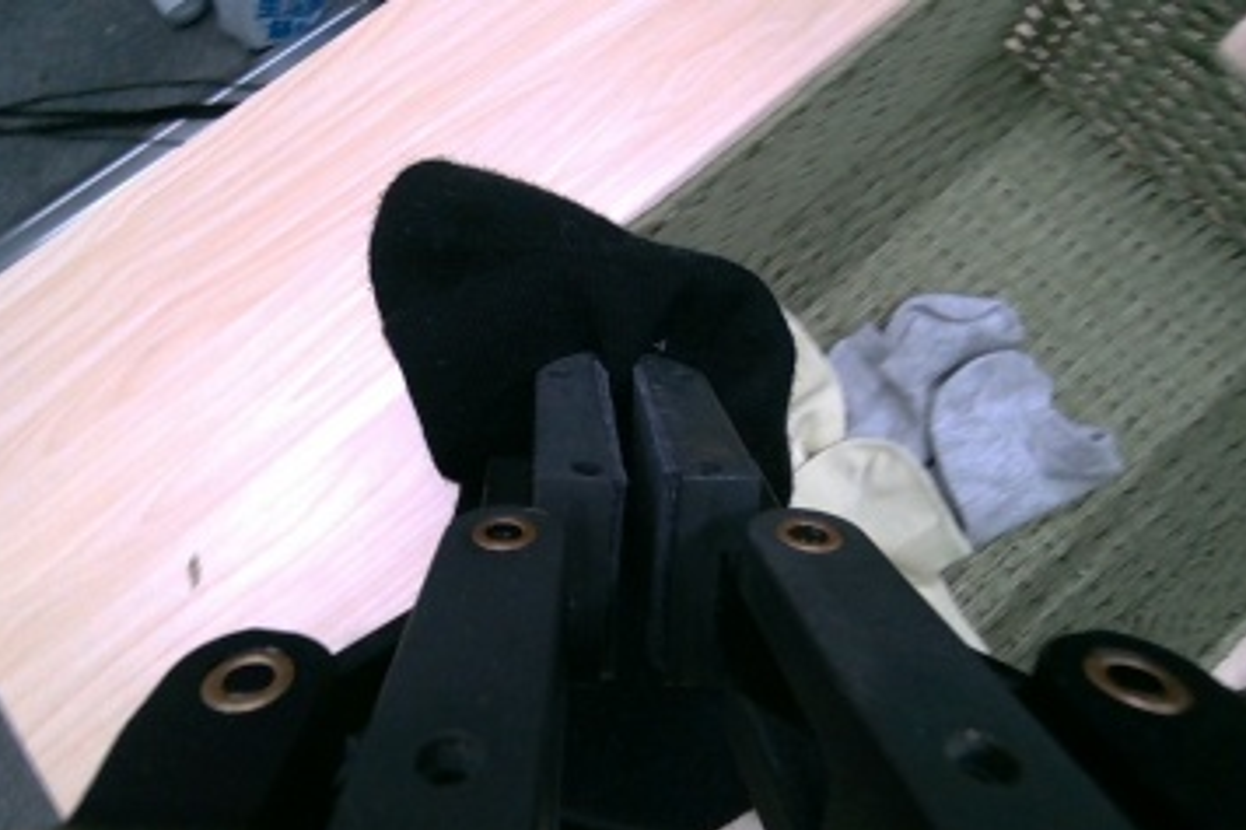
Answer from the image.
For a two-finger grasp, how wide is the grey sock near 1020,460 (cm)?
approximately 6.4 centimeters
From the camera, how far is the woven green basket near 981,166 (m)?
approximately 0.412 meters
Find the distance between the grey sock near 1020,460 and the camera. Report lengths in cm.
approximately 34.3 centimeters
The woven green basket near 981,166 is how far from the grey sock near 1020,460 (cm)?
approximately 17.3 centimeters
